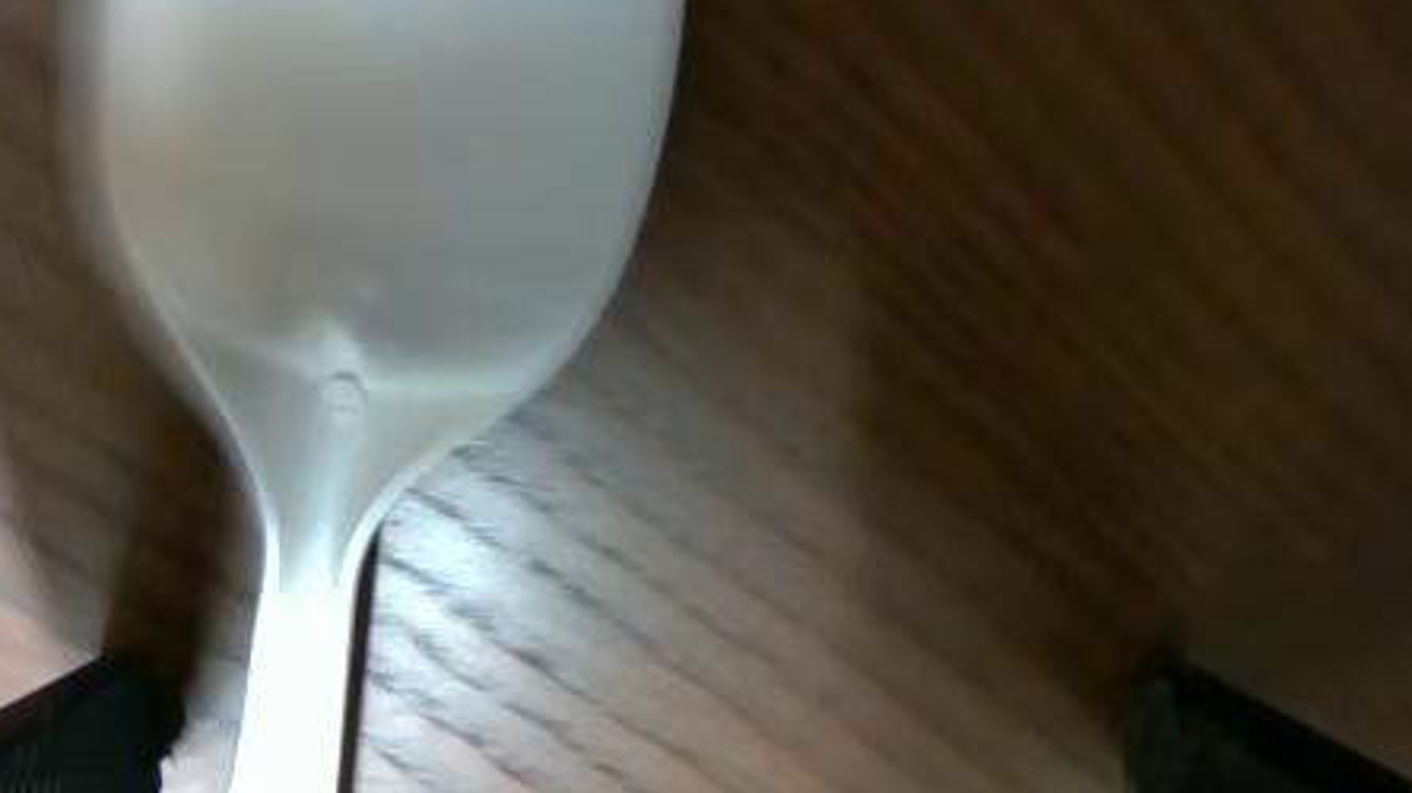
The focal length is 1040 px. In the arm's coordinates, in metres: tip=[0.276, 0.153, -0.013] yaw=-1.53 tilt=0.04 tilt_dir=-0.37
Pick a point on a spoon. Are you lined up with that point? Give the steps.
Spoon: at (379, 1)
Where the gripper would land: (618, 714)
Gap right in the picture ≈ -0.016 m
Gap up in the picture ≈ 0.063 m
Picture right, in the arm's axes = (cos(yaw), sin(yaw)) = (cos(-1.53), sin(-1.53)) = (0.041, -0.999)
Picture up, in the arm's axes = (-sin(yaw), cos(yaw)) = (0.999, 0.041)
Move = gap right × picture right + gap up × picture up = -0.016 × (0.041, -0.999) + 0.063 × (0.999, 0.041) = (0.062, 0.019) m
Target = tip + move = (0.276, 0.153) + (0.062, 0.019) = (0.338, 0.172) m
Length of the move = √(0.062² + 0.019²) = 0.065 m
Lined up (within 0.02 m)? 0.065 ≥ 0.02, so no
